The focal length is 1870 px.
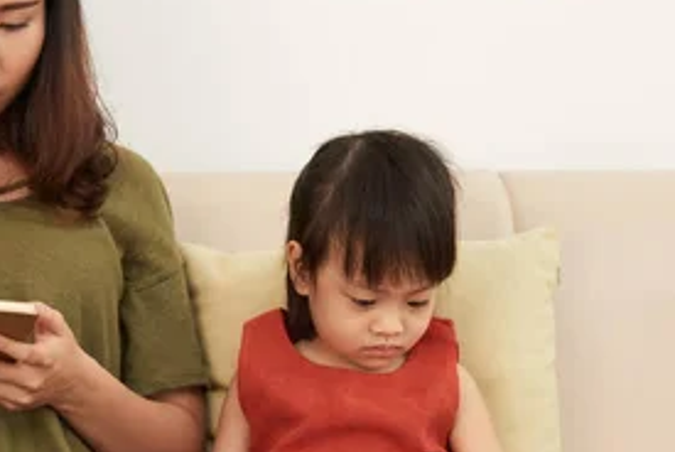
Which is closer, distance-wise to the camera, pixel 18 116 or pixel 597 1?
pixel 18 116

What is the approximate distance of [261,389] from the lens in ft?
6.91

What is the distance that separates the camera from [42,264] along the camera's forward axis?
206 centimetres

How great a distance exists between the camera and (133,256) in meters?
2.15

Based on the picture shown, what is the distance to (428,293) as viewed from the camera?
2078mm

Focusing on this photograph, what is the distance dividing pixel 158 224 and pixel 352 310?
0.26 meters

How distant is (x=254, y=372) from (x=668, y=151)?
0.88 metres

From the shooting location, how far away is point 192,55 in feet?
8.53

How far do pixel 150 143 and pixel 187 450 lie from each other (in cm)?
61

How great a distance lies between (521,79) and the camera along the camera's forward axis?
2.68 meters

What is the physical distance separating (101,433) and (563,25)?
101 centimetres

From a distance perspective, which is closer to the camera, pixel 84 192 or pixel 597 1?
pixel 84 192

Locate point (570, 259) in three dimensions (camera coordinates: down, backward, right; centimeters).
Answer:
(4, -235, 29)

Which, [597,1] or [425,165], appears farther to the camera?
[597,1]

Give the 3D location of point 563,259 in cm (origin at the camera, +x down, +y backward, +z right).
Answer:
(4, -236, 28)

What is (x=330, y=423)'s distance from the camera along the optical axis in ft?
6.82

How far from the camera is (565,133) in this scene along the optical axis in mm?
2699

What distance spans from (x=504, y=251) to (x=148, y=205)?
1.42 ft

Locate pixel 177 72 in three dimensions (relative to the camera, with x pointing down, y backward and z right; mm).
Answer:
(-212, -2597, -220)

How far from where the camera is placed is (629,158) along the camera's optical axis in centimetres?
272

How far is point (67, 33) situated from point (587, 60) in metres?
0.90
